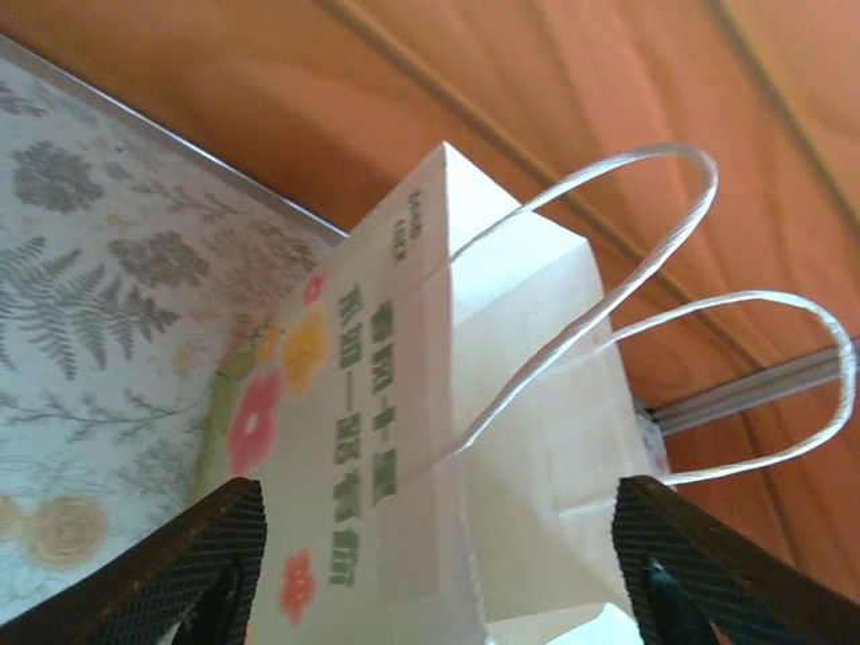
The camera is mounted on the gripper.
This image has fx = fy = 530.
Measured at the fingertips, my distance to the paper bag near <401, 543> is 88mm.
